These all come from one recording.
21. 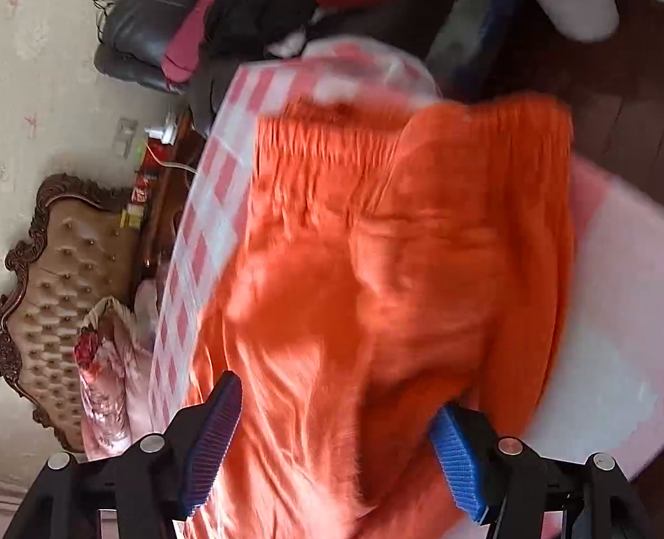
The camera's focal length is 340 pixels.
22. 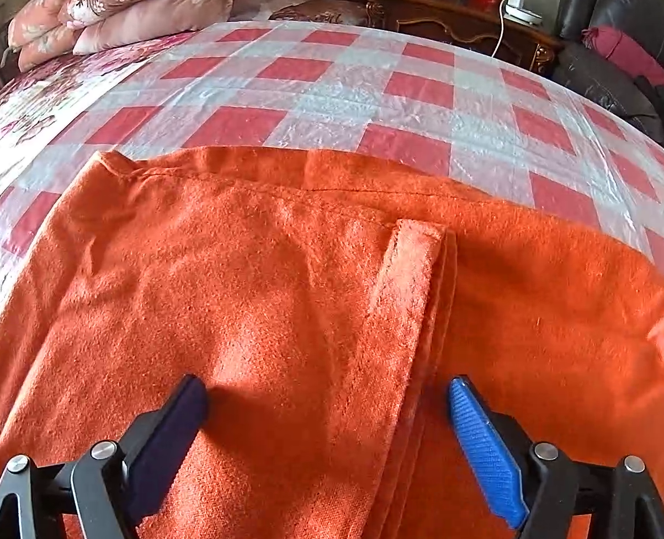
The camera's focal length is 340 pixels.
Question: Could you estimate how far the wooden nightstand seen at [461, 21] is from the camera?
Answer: approximately 0.689 meters

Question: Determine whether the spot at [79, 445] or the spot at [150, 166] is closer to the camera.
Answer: the spot at [79, 445]

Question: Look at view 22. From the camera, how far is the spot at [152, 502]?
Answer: approximately 0.060 meters

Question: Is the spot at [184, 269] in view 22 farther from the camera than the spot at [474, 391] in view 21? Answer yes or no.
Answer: yes

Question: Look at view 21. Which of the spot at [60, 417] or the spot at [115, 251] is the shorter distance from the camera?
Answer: the spot at [115, 251]

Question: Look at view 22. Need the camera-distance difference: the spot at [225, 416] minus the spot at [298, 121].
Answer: approximately -0.113 meters

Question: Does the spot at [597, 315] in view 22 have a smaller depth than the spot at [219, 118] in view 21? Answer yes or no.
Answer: yes

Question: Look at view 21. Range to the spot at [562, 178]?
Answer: approximately 0.099 meters

